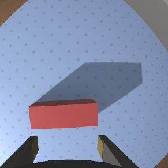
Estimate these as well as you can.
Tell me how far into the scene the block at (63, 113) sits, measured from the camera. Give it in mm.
177
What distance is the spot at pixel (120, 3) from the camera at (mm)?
233
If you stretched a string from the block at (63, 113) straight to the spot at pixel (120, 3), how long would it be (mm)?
251
